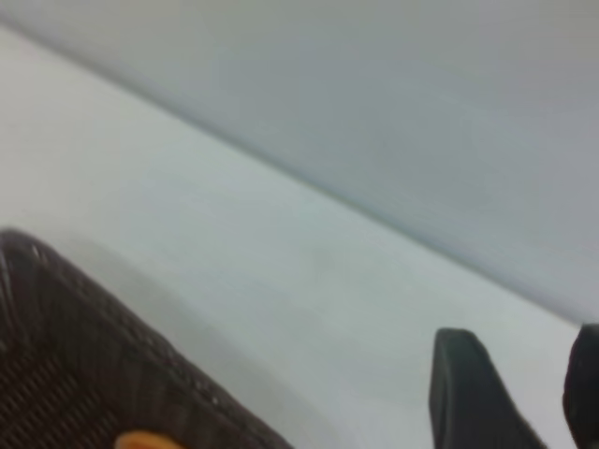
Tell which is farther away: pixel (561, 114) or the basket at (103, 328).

Pixel (561, 114)

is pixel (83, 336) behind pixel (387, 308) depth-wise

No

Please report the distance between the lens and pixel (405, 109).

47.8 centimeters

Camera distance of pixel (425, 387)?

47.4 centimeters

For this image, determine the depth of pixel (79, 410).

40.3 centimeters

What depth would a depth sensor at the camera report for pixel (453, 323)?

51.6 centimeters

